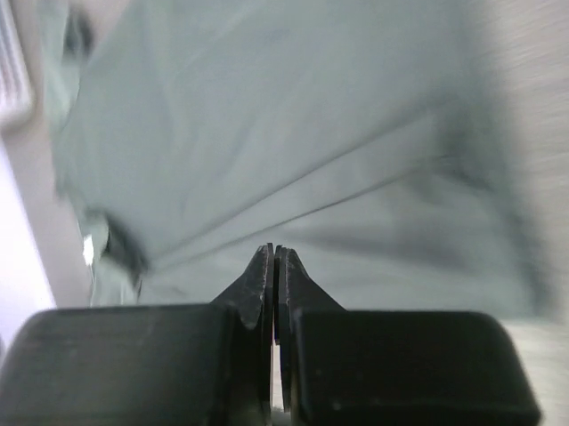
Does point (512, 61) appear closer to the camera than point (48, 119) in this picture?
A) Yes B) No
A) Yes
Need depth of point (486, 273) from the camera.
A) 0.122 metres B) 0.201 metres
B) 0.201 metres
Along the viewing direction, how far away is point (467, 150)?
A) 0.192 metres B) 0.326 metres C) 0.113 metres
A) 0.192 metres
How much distance lies between point (386, 96) and point (512, 61), point to point?
A) 0.043 metres B) 0.066 metres C) 0.018 metres D) 0.028 metres
B) 0.066 metres
Which one is less deep in the scene, point (238, 131) or point (386, 96)?
A) point (238, 131) B) point (386, 96)
B) point (386, 96)
What depth does the camera see point (475, 164) at?
A) 0.192 metres B) 0.088 metres
A) 0.192 metres
